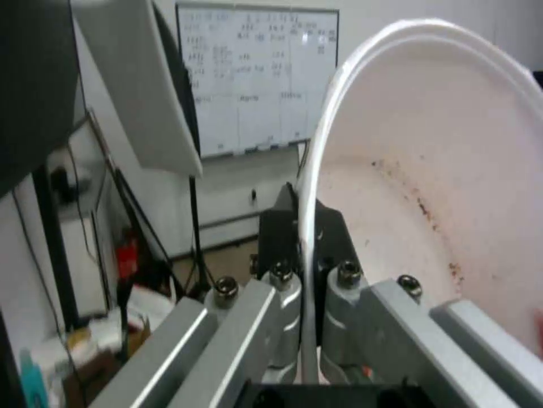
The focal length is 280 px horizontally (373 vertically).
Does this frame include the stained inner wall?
Yep

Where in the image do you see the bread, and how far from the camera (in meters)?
I can't tell, because I don't see any bread.

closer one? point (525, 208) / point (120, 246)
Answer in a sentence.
Point (525, 208) is closer to the camera.

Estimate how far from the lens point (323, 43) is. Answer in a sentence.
The camera is 2.81 meters from point (323, 43).

